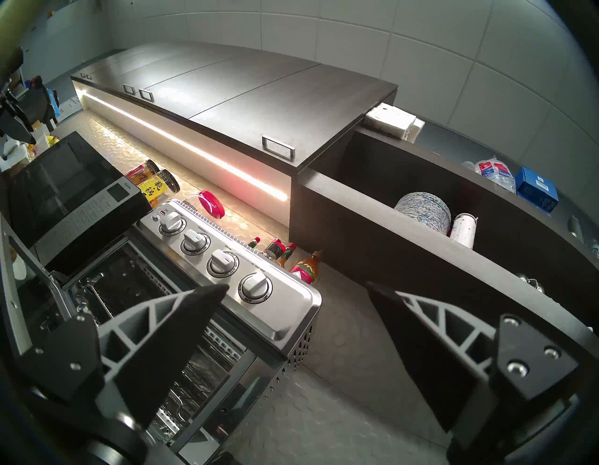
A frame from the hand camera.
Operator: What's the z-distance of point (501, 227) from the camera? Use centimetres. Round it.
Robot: 69 cm
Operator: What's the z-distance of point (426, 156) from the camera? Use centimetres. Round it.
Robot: 75 cm
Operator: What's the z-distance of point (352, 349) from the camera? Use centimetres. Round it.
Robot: 63 cm
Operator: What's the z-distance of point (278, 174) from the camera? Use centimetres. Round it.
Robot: 66 cm
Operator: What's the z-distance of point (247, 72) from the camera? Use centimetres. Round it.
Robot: 105 cm
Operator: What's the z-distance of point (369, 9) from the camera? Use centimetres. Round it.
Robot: 132 cm
